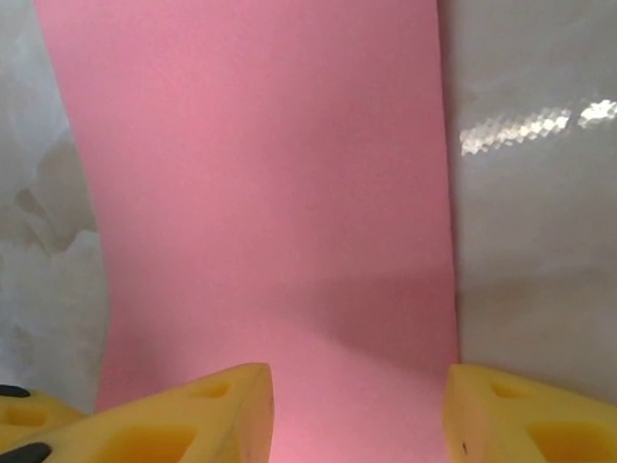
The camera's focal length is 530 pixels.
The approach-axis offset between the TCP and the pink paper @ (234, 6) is 37mm.
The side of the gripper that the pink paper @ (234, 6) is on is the left.
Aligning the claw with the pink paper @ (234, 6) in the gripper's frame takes 24mm left and 60mm up.
